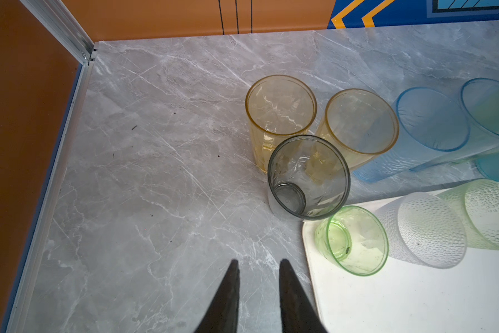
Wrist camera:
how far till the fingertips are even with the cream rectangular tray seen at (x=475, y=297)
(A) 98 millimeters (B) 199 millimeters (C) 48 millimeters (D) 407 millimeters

A

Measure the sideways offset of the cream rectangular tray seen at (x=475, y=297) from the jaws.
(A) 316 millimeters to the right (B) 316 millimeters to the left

A

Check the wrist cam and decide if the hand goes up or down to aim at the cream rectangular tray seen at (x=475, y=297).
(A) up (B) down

B

